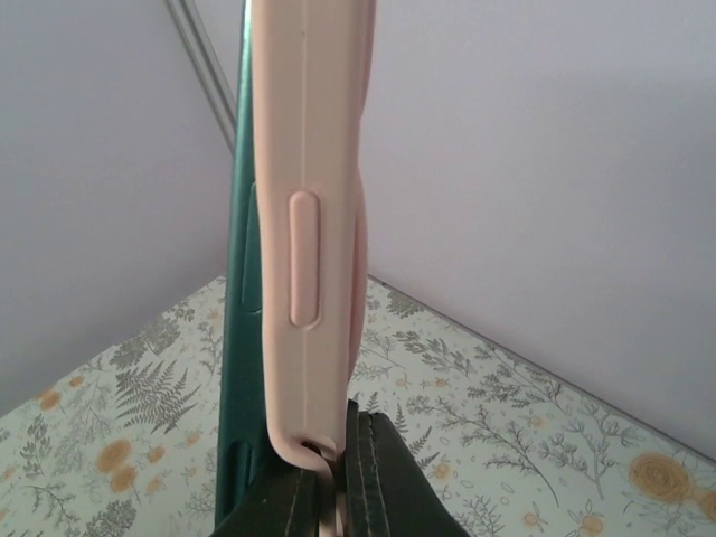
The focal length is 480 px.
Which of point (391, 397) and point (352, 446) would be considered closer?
point (352, 446)

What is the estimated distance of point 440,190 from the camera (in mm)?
455

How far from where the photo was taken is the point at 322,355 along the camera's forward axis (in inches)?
2.74

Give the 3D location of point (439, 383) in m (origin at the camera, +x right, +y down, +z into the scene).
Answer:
(0.082, 0.117, 0.493)

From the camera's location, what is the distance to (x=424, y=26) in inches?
14.07

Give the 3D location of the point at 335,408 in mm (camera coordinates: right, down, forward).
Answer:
(-4, 21, 73)

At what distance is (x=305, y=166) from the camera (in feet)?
0.196

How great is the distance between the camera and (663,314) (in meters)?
0.342

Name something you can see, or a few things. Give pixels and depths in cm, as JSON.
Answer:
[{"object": "pink case", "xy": [312, 225], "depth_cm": 6.2}]

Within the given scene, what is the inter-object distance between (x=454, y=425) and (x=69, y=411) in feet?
1.592

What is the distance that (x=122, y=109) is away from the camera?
0.641m

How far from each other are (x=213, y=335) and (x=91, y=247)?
0.228 metres

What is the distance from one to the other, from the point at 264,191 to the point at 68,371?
0.804 metres

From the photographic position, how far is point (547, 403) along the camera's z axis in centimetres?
44.6

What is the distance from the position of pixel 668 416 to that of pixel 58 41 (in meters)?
0.757

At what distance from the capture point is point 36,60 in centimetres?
56.4

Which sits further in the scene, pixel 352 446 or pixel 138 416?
pixel 138 416

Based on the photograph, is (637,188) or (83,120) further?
(83,120)
